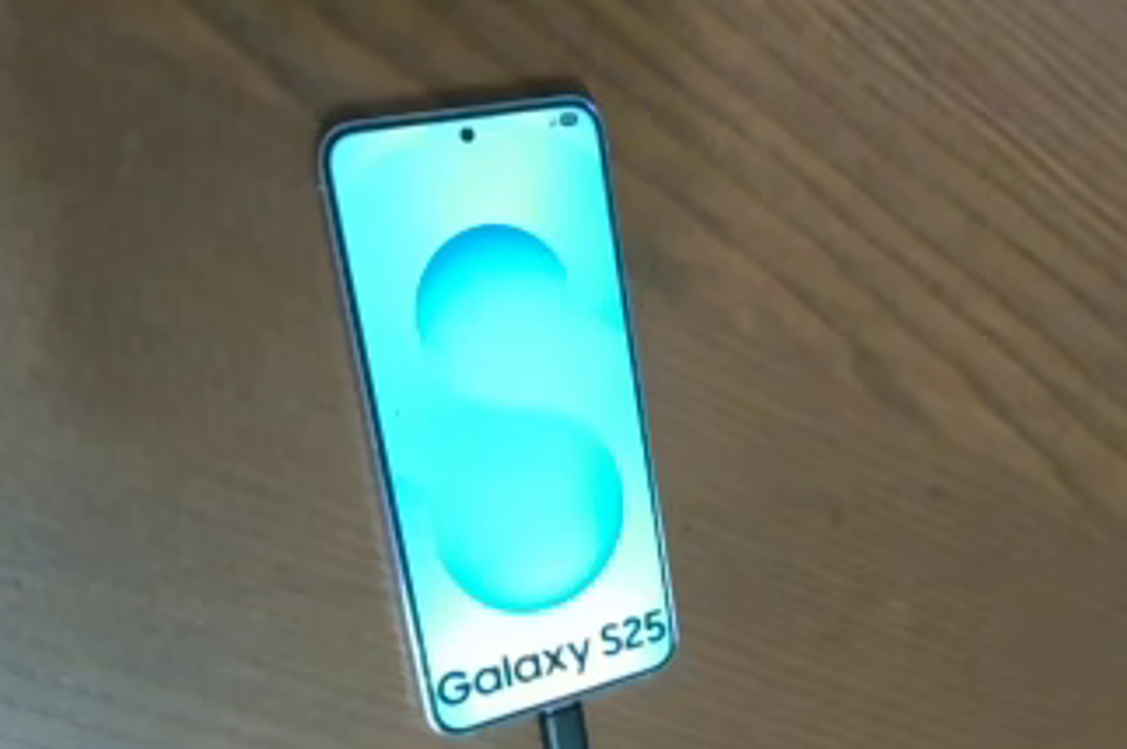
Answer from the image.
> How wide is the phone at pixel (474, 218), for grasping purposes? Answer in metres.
About 0.07 metres
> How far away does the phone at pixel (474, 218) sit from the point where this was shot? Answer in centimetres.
About 26 centimetres
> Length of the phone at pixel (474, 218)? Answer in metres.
About 0.14 metres
